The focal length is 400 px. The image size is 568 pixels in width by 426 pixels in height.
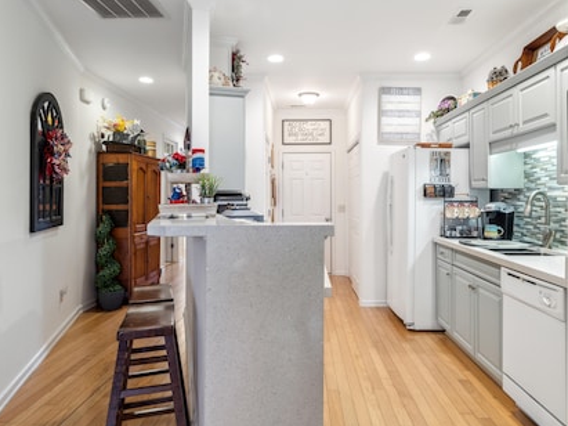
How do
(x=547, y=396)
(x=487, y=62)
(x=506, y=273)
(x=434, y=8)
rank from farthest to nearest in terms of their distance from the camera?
(x=487, y=62) → (x=434, y=8) → (x=506, y=273) → (x=547, y=396)

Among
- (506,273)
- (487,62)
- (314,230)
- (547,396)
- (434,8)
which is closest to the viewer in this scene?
(314,230)

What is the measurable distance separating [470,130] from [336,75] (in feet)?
5.95

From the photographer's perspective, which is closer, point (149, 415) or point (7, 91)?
point (149, 415)

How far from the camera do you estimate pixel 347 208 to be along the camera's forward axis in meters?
6.32

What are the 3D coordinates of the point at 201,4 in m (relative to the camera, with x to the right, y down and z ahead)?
(-0.61, -1.55, 2.93)

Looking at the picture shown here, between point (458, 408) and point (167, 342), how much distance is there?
1.83 meters

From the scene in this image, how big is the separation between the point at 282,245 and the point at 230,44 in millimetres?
2868

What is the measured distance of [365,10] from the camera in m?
3.05

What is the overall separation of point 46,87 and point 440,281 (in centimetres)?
393

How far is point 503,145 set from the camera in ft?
10.4

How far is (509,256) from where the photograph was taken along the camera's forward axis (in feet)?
8.54

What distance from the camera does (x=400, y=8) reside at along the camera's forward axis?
3007mm

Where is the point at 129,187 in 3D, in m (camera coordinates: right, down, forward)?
(-1.91, -0.33, 5.05)

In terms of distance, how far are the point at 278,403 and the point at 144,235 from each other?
14.0ft

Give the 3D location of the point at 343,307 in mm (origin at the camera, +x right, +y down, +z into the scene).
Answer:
(714, 1109, 4739)

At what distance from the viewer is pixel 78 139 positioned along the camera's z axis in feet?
14.7

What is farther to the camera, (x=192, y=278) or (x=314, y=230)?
(x=192, y=278)

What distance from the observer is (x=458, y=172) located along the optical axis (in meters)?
3.85

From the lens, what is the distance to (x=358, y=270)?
5150 millimetres

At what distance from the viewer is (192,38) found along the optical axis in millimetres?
2923

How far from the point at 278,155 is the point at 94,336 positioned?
376 cm

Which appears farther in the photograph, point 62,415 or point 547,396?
point 62,415
